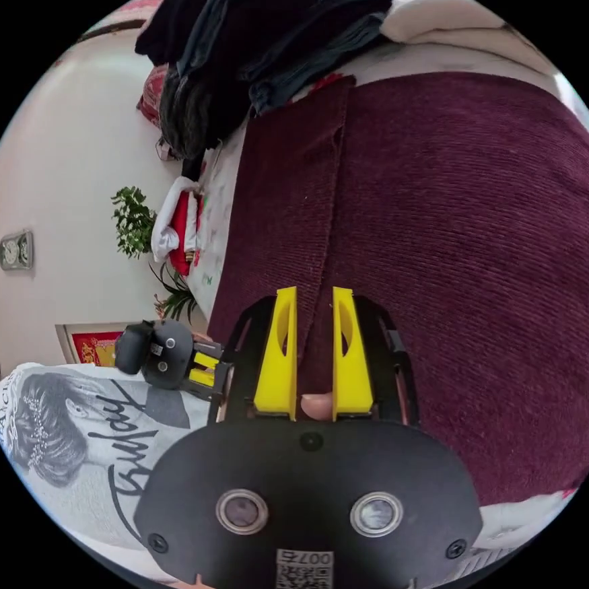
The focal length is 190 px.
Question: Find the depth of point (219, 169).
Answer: 604mm

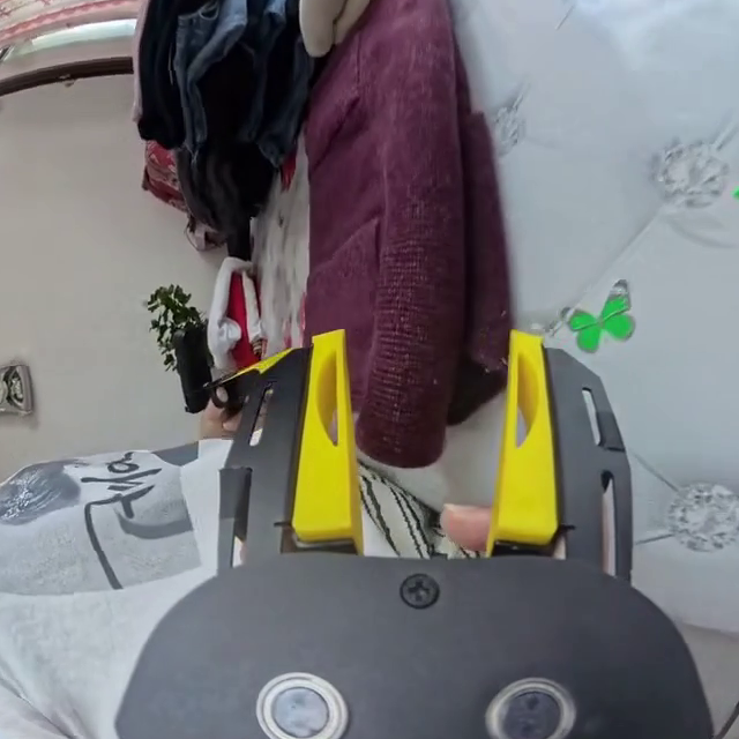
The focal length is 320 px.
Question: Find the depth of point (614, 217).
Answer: 119mm

